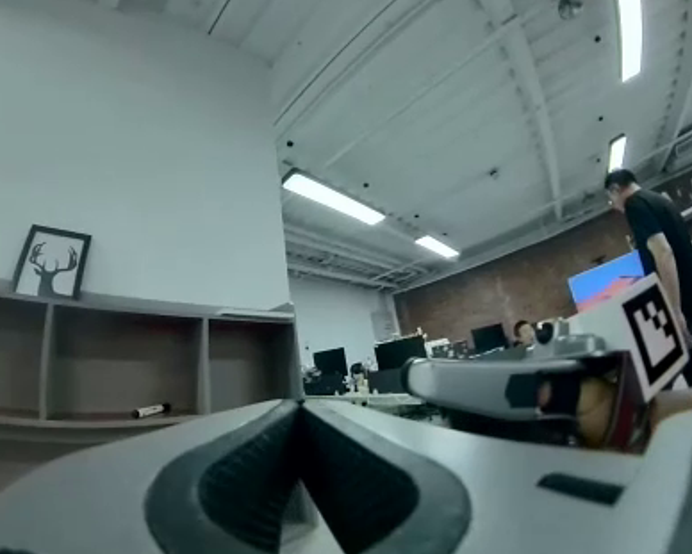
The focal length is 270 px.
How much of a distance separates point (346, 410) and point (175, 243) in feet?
2.430

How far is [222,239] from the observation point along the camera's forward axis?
774mm

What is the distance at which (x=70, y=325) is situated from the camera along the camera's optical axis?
38.0 centimetres

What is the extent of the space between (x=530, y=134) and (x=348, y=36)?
7.262ft

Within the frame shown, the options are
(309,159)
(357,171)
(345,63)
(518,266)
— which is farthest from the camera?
(518,266)

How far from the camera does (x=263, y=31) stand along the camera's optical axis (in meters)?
1.181

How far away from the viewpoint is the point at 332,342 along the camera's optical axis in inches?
174.43

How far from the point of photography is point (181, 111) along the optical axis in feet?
2.596

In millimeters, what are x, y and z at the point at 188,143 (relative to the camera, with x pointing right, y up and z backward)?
(-545, 479, -777)

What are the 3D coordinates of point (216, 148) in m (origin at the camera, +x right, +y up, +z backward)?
(-0.475, 0.490, -0.869)

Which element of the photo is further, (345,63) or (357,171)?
(357,171)

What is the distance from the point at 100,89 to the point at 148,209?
1.708 feet

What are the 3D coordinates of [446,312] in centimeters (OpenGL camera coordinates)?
(195.8, -69.1, -518.1)

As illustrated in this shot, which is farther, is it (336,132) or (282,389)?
(336,132)

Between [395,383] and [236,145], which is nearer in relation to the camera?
[236,145]

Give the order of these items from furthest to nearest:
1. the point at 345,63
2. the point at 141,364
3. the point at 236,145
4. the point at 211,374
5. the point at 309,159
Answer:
1. the point at 309,159
2. the point at 345,63
3. the point at 236,145
4. the point at 211,374
5. the point at 141,364

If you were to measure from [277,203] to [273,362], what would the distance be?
613 mm

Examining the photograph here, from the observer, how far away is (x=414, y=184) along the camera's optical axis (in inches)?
117.08

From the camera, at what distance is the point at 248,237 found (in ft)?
2.811

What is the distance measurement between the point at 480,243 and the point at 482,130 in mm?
2995

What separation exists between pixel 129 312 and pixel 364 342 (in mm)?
4676

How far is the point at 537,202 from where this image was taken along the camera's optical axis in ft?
12.510

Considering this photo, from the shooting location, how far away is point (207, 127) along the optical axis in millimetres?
869
